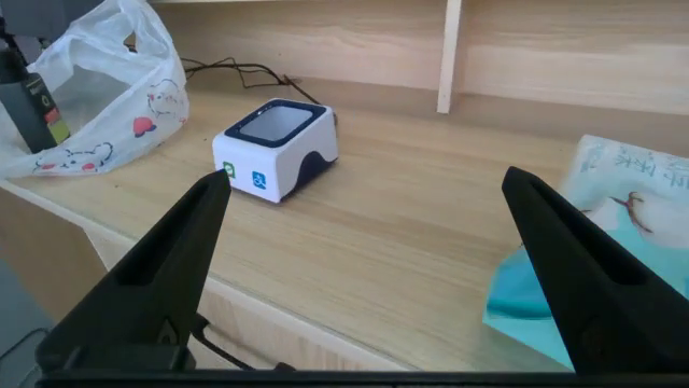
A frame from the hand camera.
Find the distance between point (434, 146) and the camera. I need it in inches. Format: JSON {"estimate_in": 17.6}
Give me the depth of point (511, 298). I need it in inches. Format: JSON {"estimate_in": 7.5}
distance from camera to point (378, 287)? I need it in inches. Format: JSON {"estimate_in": 10.4}
